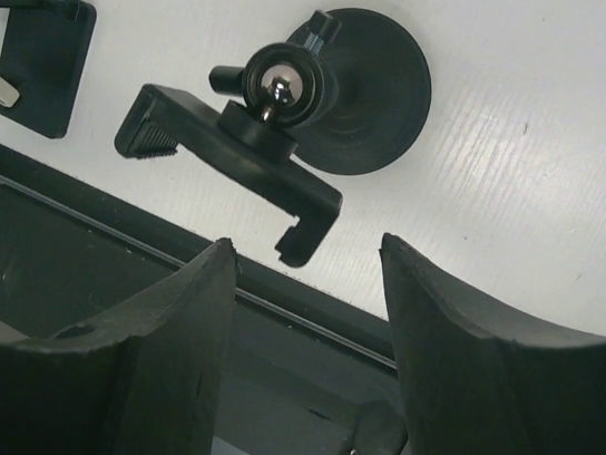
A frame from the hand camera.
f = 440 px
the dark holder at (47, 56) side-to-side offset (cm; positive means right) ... -21.2
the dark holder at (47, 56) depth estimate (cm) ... 34.6
